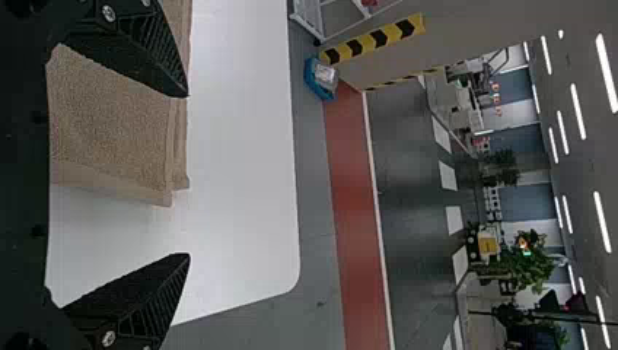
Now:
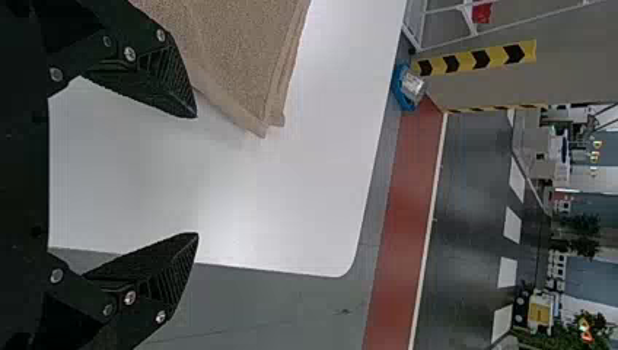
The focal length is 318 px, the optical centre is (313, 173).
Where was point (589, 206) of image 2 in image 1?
[503, 141]
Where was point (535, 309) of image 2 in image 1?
[484, 243]
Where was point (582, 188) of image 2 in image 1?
[494, 127]
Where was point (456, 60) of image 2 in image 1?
[359, 43]
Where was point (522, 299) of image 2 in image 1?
[472, 238]
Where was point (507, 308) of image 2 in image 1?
[462, 249]
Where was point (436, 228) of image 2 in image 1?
[382, 199]
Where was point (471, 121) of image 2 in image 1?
[388, 94]
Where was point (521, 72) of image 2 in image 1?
[418, 42]
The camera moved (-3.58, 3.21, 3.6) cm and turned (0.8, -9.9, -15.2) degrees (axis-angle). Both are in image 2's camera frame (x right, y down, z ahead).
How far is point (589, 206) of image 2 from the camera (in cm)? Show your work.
Same point in image 1: (503, 141)
Lens distortion: small
With the camera's turn undone = (503, 141) rotated by (-0.8, 9.9, 15.2) degrees = (588, 207)
Shift in x = 588 − 589 = -1 px, too small to triangulate
Depth by eye ≈ 1128.8 cm
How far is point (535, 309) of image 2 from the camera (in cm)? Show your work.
Same point in image 1: (484, 243)
Lens distortion: small
With the camera's turn undone = (484, 243) rotated by (-0.8, 9.9, 15.2) degrees = (534, 311)
Shift in y = 311 − 309 = 2 px, too small to triangulate
Depth by eye ≈ 671.4 cm
